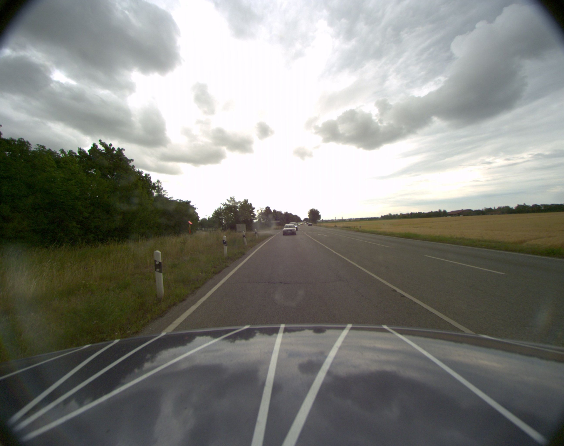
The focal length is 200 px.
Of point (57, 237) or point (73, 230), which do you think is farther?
point (73, 230)

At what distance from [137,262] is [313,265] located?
7.44 m

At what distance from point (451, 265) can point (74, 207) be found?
2061 centimetres

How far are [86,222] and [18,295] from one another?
42.8ft

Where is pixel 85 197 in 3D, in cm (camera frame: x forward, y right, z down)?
(1284, -1278, -178)

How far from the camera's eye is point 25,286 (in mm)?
4895

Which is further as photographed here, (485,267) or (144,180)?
(144,180)

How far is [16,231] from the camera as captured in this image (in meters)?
9.46

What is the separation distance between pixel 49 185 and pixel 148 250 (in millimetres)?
6617

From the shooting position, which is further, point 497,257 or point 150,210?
point 150,210

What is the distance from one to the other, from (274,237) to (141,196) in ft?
42.4

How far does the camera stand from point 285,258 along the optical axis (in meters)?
9.43

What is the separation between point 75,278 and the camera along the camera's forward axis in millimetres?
6160

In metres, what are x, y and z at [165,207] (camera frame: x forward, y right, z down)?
(22.89, -13.61, -2.06)

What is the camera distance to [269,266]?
7648 mm

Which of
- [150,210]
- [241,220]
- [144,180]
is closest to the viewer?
[150,210]

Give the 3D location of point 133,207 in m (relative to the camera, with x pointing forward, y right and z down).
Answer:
(16.41, -12.36, -1.47)

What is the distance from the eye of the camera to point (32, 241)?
10206mm

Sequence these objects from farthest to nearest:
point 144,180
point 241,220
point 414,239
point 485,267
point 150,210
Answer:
point 241,220 → point 144,180 → point 150,210 → point 414,239 → point 485,267

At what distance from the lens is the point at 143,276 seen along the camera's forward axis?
22.4ft

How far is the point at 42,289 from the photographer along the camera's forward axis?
4.69 m

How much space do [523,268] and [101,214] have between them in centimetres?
2214

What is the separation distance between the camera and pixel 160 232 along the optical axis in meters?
20.3
